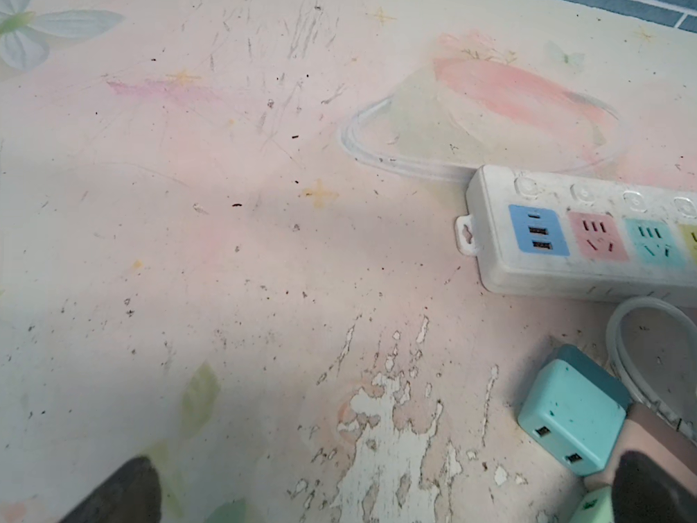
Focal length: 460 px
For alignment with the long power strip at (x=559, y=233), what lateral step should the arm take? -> The TCP must translate sideways to align with the long power strip at (x=559, y=233), by 111mm to the right.
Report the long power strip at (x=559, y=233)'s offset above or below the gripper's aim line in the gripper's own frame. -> The up/down offset of the long power strip at (x=559, y=233) from the tool axis, in the gripper's frame, is 66mm down.
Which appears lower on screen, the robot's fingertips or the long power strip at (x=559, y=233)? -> In the picture, the robot's fingertips appear lower than the long power strip at (x=559, y=233).
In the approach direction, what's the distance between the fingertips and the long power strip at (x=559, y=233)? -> Counting only the direction the gripper points, the long power strip at (x=559, y=233) is ahead of the jaw tips by 190mm.
